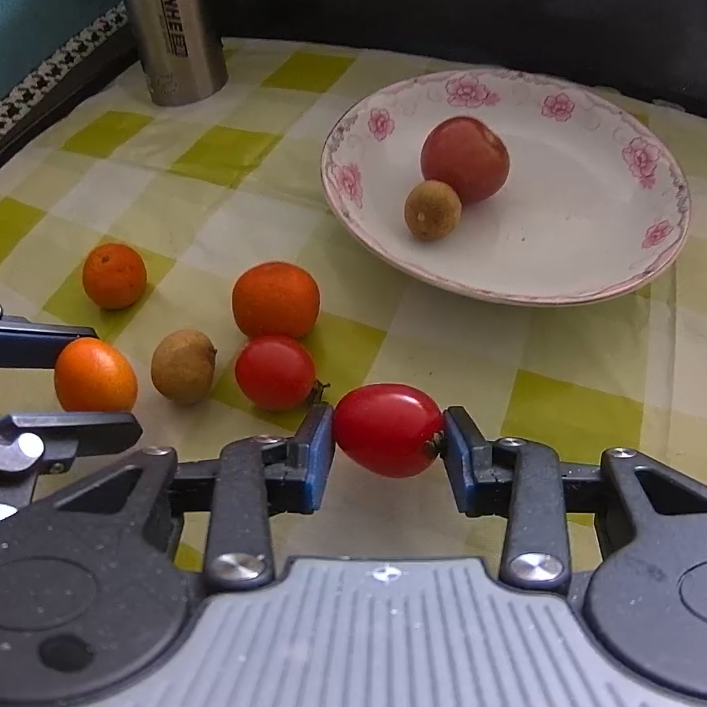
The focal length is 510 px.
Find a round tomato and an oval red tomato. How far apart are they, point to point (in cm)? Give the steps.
Round tomato: at (273, 372), depth: about 17.6 cm
Oval red tomato: at (388, 427), depth: about 13.2 cm
Difference across the image: about 4.1 cm
Depth difference = 17.6 - 13.2 = 4.4 cm
Straight-line distance = sqrt(difference across the image^2 + depth difference^2) = sqrt(4.1^2 + 4.4^2) = 6.0 cm
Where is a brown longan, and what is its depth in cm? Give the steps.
Location: (432, 209)
Edge pixels: (406, 226), (456, 195)
Span in the image = sqrt((456 - 406)^2 + (226 - 195)^2) = 59 px
Actual span: about 2.6 cm
Distance from the camera = focal length * actual span / span in the image = 510 * 2.6 / 59 = 22.5 cm
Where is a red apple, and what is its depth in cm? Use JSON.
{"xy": [463, 159], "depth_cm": 22.5}
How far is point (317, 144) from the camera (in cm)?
29.6
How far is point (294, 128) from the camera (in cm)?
30.8
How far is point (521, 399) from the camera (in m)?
0.190
